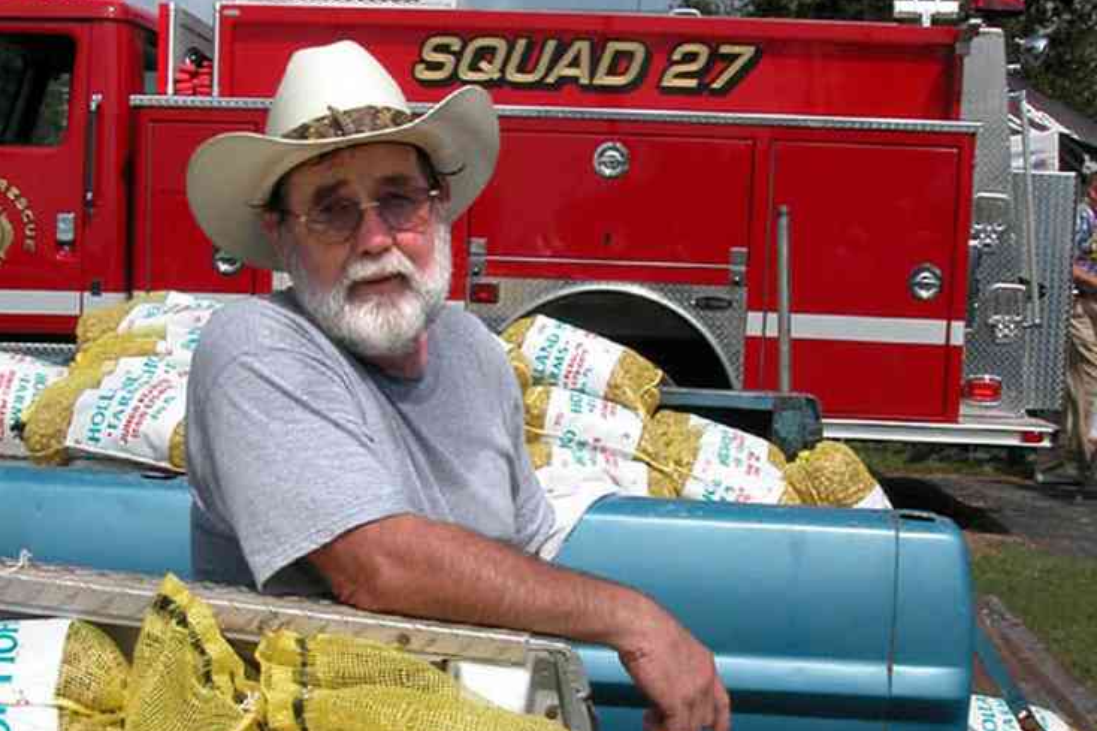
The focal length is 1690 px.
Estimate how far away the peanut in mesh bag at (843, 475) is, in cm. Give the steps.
Endpoints: (785, 497), (889, 499)
Physical size ≈ 29.8 cm
Size in the image = √((889 - 785)² + (499 - 497)²) = 104 px
Distance from the camera = focal length · physical size / size in the image = 1690 · 29.8 / 104 = 484.2 cm
